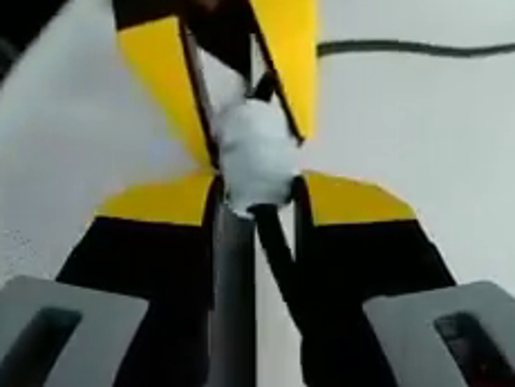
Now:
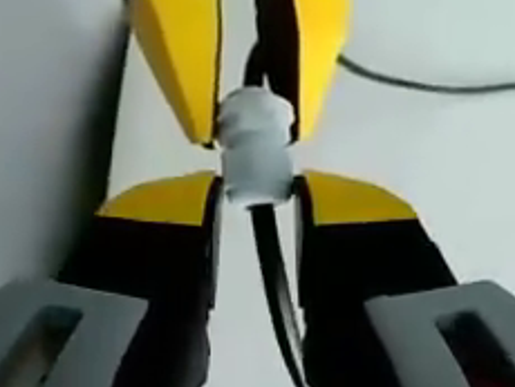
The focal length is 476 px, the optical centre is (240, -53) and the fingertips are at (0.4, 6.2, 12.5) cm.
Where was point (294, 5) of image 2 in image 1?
[255, 14]
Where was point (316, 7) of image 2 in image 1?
[276, 8]
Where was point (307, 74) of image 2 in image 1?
[287, 74]
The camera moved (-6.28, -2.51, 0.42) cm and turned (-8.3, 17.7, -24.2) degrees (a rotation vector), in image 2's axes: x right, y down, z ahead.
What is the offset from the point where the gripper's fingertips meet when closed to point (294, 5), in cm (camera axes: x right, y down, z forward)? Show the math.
Match in image 1: (255, 14)
Lens distortion: small
Without the rotation = (255, 14) rotated by (8.3, -17.7, 24.2) degrees = (94, -84)
Disparity in x = 94 - 294 = -200 px
Pixels from centre = 94 - 240 = -146 px
Depth = (focal length × move right - pixels from centre × move ahead) / disparity = (476 × (-6.28) - (-146) × 0.42) / (-200) = (-2989.28 - (-61.32)) / (-200) = -2927.96 / (-200) = 14.6 cm
Right of the camera = (x - centre x) × depth / focal length = (294 - 240) × 14.6 / 476 = 1.7 cm
Down from the camera = (y - centre y) × depth / focal length = (5 - (-53)) × 14.6 / 476 = 1.8 cm
From the fingertips = (right, down, depth) - fingertips = (1.7, 1.8, 14.6) - (0.4, 6.2, 12.5) = (1.3, -4.4, 2.1) cm
If I closed now, would that point be between the fingertips? no
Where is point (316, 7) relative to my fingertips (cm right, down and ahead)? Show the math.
Match in image 1: (276, 8)
Lens distortion: small
Without the rotation = (276, 8) rotated by (8.3, -17.7, 24.2) degrees = (117, -81)
Disparity in x = 117 - 316 = -199 px
Pixels from centre = 117 - 240 = -123 px
Depth = (focal length × move right - pixels from centre × move ahead) / disparity = (476 × (-6.28) - (-123) × 0.42) / (-199) = (-2989.28 - (-51.66)) / (-199) = -2937.62 / (-199) = 14.8 cm
Right of the camera = (x - centre x) × depth / focal length = (316 - 240) × 14.8 / 476 = 2.4 cm
Down from the camera = (y - centre y) × depth / focal length = (7 - (-53)) × 14.8 / 476 = 1.9 cm
From the fingertips = (right, down, depth) - fingertips = (2.4, 1.9, 14.8) - (0.4, 6.2, 12.5) = (2.0, -4.3, 2.3) cm
If I closed now, would that point be between the fingertips? no
